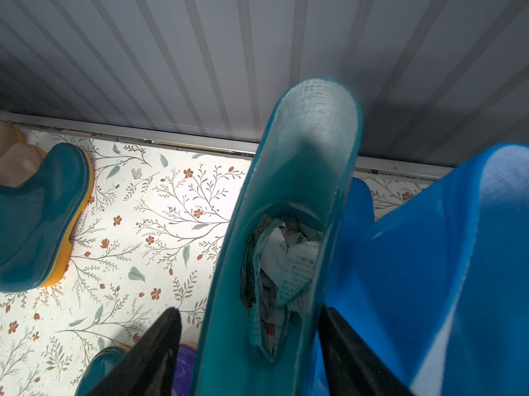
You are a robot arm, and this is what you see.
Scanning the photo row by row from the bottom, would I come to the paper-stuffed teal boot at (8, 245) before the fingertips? No.
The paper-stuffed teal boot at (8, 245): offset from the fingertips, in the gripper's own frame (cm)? Left 32.8cm / down 10.1cm / forward 17.1cm.
